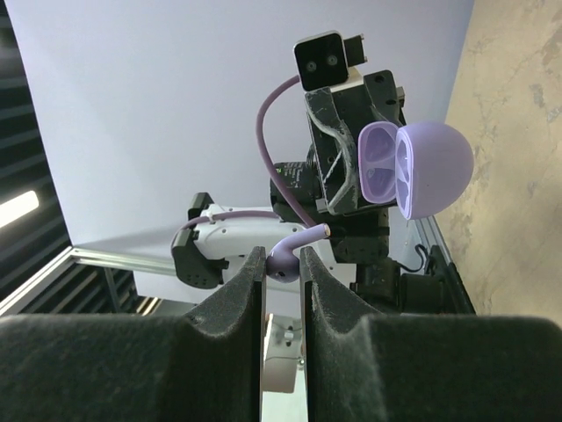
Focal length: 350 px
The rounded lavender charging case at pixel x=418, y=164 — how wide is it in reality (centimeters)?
5.2 cm
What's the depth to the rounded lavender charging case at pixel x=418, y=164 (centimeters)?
14.9 cm
